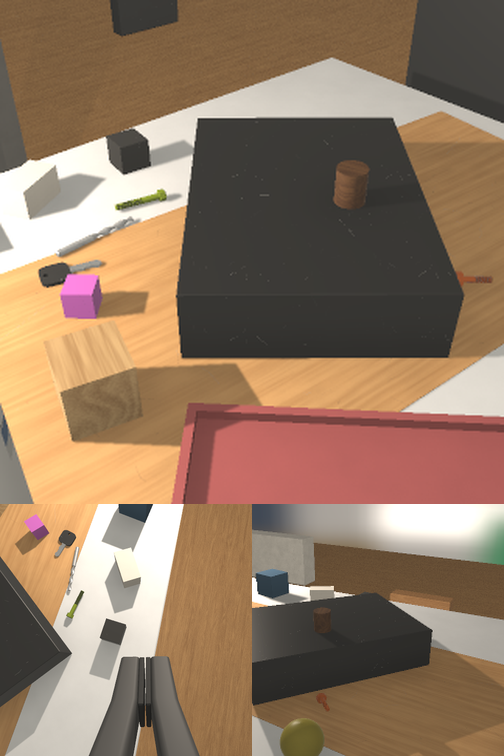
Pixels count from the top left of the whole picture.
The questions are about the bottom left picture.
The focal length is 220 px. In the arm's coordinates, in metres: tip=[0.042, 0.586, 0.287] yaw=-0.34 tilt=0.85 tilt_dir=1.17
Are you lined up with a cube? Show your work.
Cube: at (113, 631)
Spot straight below the gripper: (137, 664)
Offset right in the picture ~ -0.035 m
Offset up in the picture ~ 0.047 m
Picture right, in the arm's axes = (cos(yaw), sin(yaw)) = (cos(-0.34), sin(-0.34)) = (0.943, -0.333)
Picture up, in the arm's axes = (-sin(yaw), cos(yaw)) = (0.333, 0.943)
Move = offset right * picture right + offset up * picture up = -0.035 * (0.943, -0.333) + 0.047 * (0.333, 0.943) = (-0.017, 0.056) m
Goal = tip + move = (0.042, 0.586) + (-0.017, 0.056) = (0.025, 0.642) m
Distance to move = sqrt((-0.017)**2 + 0.056**2) = 0.059 m
Lined up (within 0.02 m)? 0.059 >= 0.02, so no
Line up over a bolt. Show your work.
Bolt: at (75, 605)
Spot straight below the gripper: (137, 664)
Offset right in the picture ~ -0.095 m
Offset up in the picture ~ 0.091 m
Picture right, in the arm's axes = (cos(yaw), sin(yaw)) = (cos(-0.34), sin(-0.34)) = (0.943, -0.333)
Picture up, in the arm's axes = (-sin(yaw), cos(yaw)) = (0.333, 0.943)
Move = offset right * picture right + offset up * picture up = -0.095 * (0.943, -0.333) + 0.091 * (0.333, 0.943) = (-0.059, 0.117) m
Goal = tip + move = (0.042, 0.586) + (-0.059, 0.117) = (-0.017, 0.703) m
Distance to move = sqrt((-0.059)**2 + 0.117**2) = 0.131 m
Lined up already (within 0.02 m)? 0.131 >= 0.02, so no
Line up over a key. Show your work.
Key: at (65, 541)
Spot straight below the gripper: (137, 664)
Offset right in the picture ~ -0.115 m
Offset up in the picture ~ 0.198 m
Picture right, in the arm's axes = (cos(yaw), sin(yaw)) = (cos(-0.34), sin(-0.34)) = (0.943, -0.333)
Picture up, in the arm's axes = (-sin(yaw), cos(yaw)) = (0.333, 0.943)
Move = offset right * picture right + offset up * picture up = -0.115 * (0.943, -0.333) + 0.198 * (0.333, 0.943) = (-0.043, 0.225) m
Goal = tip + move = (0.042, 0.586) + (-0.043, 0.225) = (-0.001, 0.811) m
Distance to move = sqrt((-0.043)**2 + 0.225**2) = 0.229 m
Lined up already (within 0.02 m)? 0.229 >= 0.02, so no
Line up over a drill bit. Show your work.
Drill bit: at (73, 568)
Spot straight below the gripper: (137, 664)
Offset right in the picture ~ -0.101 m
Offset up in the picture ~ 0.152 m
Picture right, in the arm's axes = (cos(yaw), sin(yaw)) = (cos(-0.34), sin(-0.34)) = (0.943, -0.333)
Picture up, in the arm's axes = (-sin(yaw), cos(yaw)) = (0.333, 0.943)
Move = offset right * picture right + offset up * picture up = -0.101 * (0.943, -0.333) + 0.152 * (0.333, 0.943) = (-0.045, 0.177) m
Goal = tip + move = (0.042, 0.586) + (-0.045, 0.177) = (-0.003, 0.763) m
Distance to move = sqrt((-0.045)**2 + 0.177**2) = 0.183 m
Lined up already (within 0.02 m)? 0.183 >= 0.02, so no
